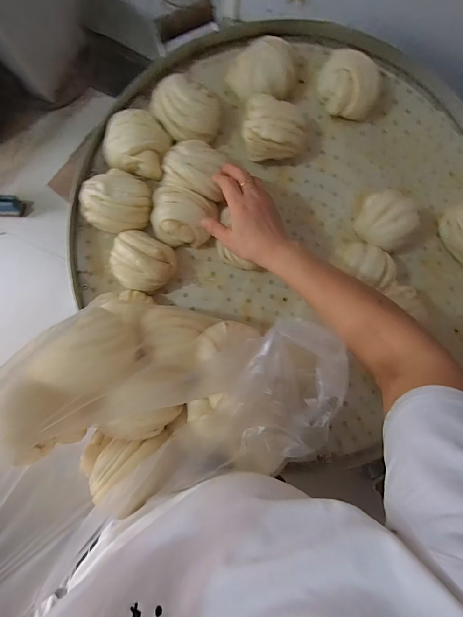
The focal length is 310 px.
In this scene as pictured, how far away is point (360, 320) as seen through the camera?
1.126 ft

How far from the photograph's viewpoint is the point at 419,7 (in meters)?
0.516

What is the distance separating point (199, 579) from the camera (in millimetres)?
211

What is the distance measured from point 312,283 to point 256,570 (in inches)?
10.73

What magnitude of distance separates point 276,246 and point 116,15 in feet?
5.315

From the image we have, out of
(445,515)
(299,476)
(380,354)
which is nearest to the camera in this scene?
(445,515)

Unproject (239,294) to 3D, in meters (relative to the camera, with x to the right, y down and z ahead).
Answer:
(0.013, -0.023, 0.516)

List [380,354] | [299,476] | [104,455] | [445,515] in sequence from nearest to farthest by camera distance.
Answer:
[445,515]
[380,354]
[104,455]
[299,476]

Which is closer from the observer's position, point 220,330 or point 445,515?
point 445,515

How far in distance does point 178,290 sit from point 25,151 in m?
1.177

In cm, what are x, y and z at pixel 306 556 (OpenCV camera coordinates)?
(4.7, 15.6, 19.8)

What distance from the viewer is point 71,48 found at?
47.59 inches

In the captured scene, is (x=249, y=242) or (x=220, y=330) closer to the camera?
(x=220, y=330)

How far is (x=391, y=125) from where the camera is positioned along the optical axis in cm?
53.1

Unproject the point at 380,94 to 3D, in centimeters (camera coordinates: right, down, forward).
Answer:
(25.0, -35.8, 52.6)

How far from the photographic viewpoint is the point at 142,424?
1.121 feet

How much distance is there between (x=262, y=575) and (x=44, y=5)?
1.607 metres

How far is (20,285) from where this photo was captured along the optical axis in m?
1.387

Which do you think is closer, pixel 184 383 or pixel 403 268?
pixel 184 383

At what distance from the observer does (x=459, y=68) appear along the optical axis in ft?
1.707

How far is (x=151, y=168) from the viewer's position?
47.7 cm

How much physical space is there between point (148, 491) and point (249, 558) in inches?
7.35
